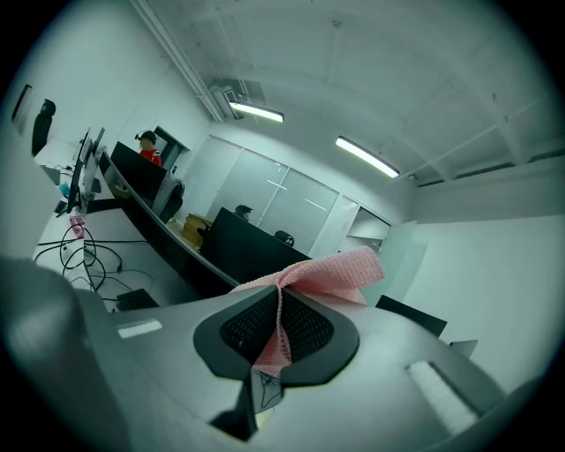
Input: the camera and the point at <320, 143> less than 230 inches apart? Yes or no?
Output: yes
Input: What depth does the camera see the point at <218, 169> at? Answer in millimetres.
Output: roughly 2802 millimetres
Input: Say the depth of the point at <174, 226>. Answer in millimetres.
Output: roughly 2485 millimetres
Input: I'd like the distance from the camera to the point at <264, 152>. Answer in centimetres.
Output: roughly 274.5 centimetres
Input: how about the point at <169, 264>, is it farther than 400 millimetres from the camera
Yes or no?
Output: yes
